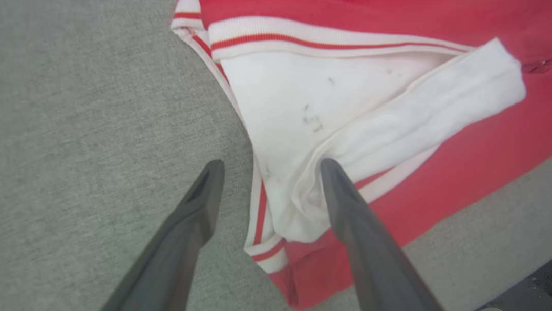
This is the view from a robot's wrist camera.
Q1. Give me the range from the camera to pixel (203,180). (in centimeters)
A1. Around 9.6 centimeters.

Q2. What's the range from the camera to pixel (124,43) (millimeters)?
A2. Around 145 millimeters.

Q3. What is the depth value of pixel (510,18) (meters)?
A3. Around 0.156 meters.

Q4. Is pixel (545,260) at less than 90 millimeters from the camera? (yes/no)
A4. No.

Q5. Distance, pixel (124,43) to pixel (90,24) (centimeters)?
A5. Around 2.6 centimeters.

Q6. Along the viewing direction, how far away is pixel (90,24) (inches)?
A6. Around 5.8 inches.

